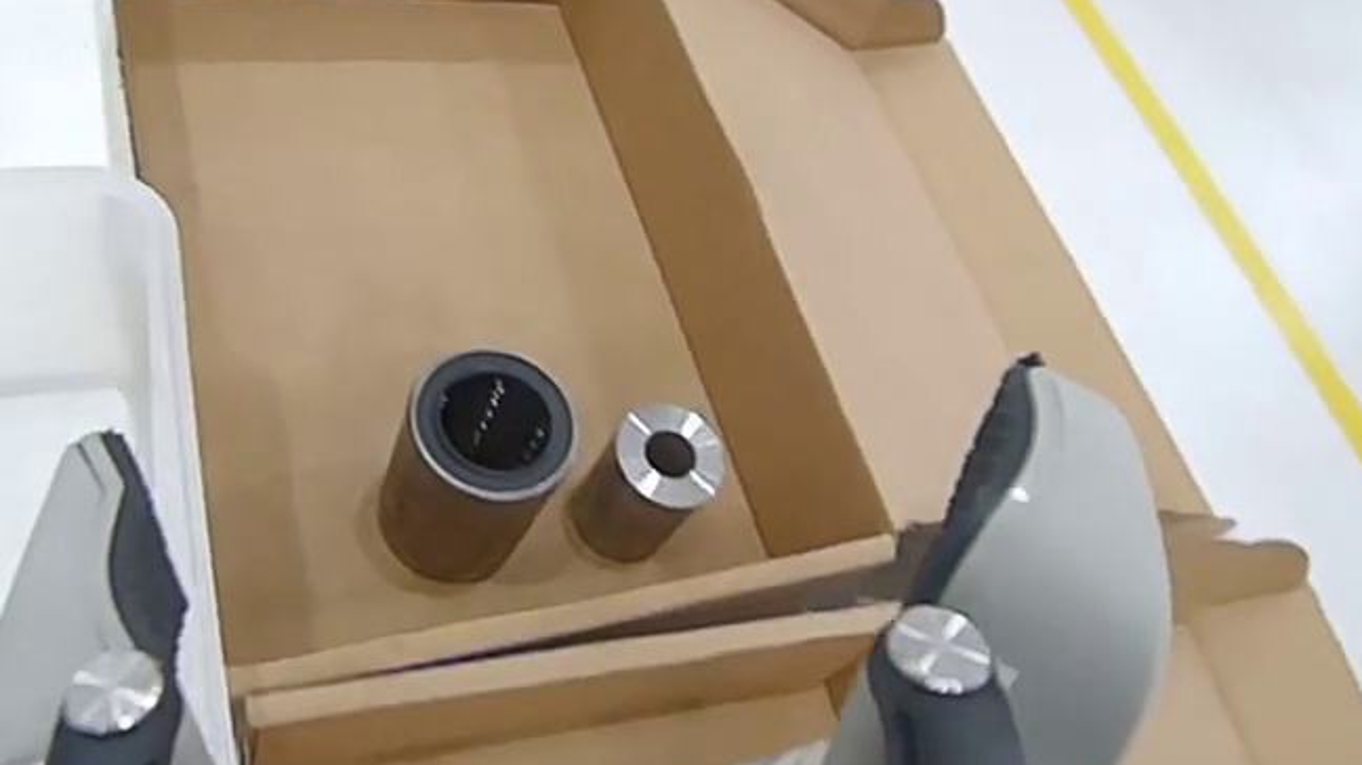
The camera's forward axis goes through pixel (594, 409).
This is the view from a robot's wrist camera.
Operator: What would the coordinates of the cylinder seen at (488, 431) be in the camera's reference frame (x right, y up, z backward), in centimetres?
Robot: -2.9, -0.6, -31.6
